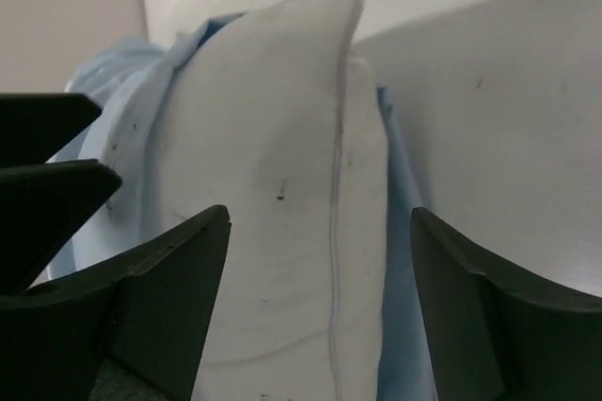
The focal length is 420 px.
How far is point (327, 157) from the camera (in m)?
0.178
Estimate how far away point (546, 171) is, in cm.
20.6
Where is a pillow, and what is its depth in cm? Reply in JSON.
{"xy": [269, 129], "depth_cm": 17.1}
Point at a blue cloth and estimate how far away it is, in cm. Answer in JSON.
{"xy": [406, 393], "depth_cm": 28.8}
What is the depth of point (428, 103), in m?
0.264
